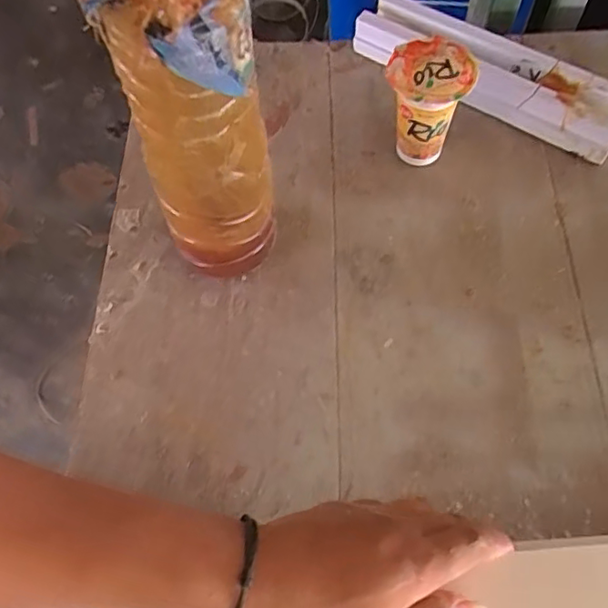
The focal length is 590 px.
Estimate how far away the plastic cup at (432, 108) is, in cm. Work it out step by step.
Edges: (430, 37), (430, 164)
True span ≈ 11.3 cm
Apparent span = 164 − 37 = 127 px
Distance = focal length × true span / apparent span = 590 × 11.3 / 127 = 52.5 cm
